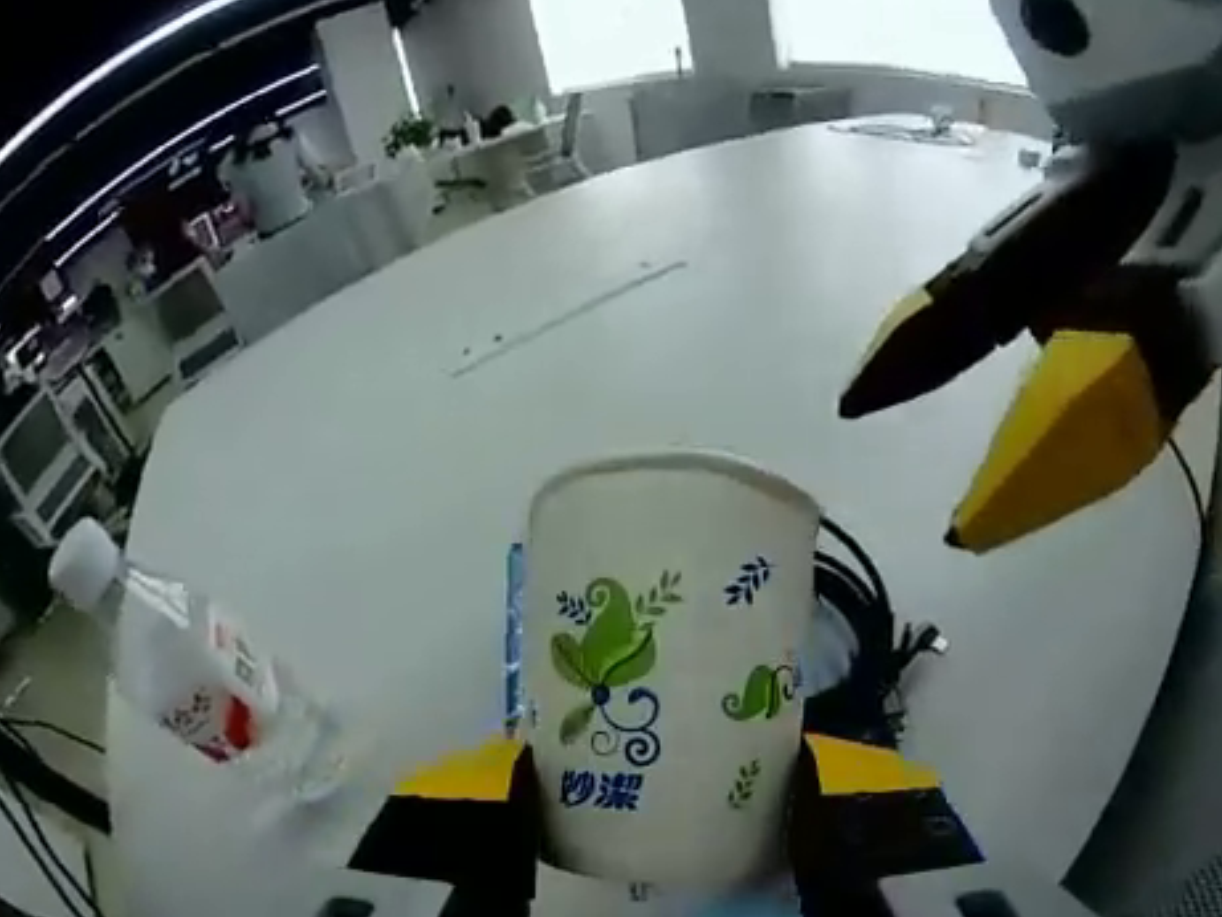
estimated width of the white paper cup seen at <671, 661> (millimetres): 56
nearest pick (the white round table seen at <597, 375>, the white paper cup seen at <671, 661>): white paper cup
